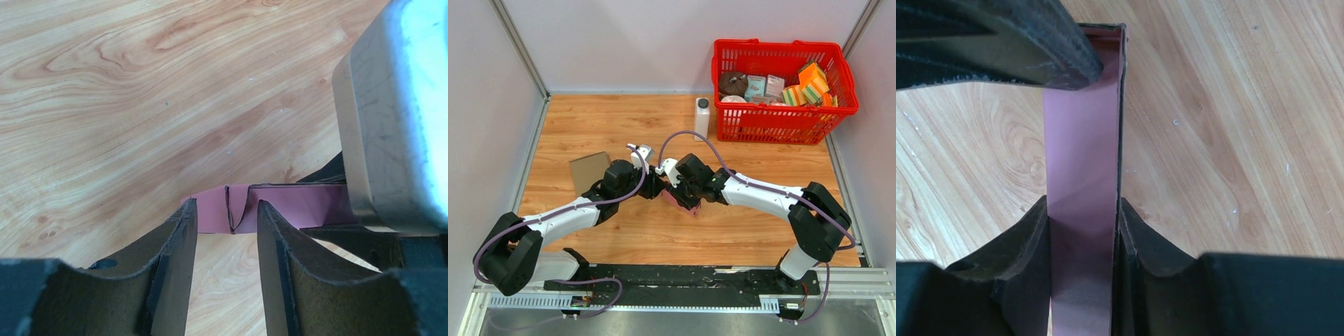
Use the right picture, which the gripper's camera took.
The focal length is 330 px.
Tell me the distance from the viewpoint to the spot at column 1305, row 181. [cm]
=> 21.3
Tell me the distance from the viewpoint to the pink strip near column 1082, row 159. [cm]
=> 10.4
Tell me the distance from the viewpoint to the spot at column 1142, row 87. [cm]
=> 18.7
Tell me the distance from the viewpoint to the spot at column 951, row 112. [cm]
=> 17.8
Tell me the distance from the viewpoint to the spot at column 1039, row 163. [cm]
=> 19.2
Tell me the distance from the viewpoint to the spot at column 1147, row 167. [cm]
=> 20.0
